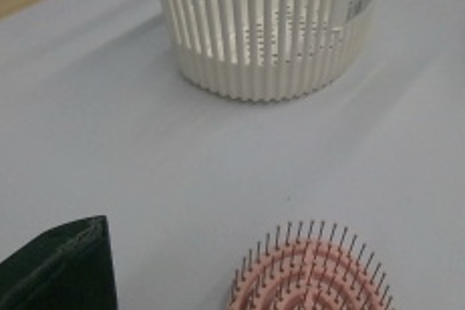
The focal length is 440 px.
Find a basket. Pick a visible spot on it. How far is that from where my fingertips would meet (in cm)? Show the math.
Where the fingertips would meet: pixel (323, 232), depth ≈ 11.4 cm
Basket: pixel (268, 19), depth ≈ 23.3 cm
Forward = object depth - fingertip depth = 23.3 - 11.4 = 11.9 cm
Right of the fingertips ≈ -1.9 cm
Down from the fingertips ≈ -10.6 cm
Straight-line distance = sqrt(forward^2 + right^2 + down^2) = sqrt(11.9^2 + (-1.9)^2 + (-10.6)^2) = 16.0 cm
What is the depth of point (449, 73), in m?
0.313
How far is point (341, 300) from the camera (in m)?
0.189
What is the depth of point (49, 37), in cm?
31.8
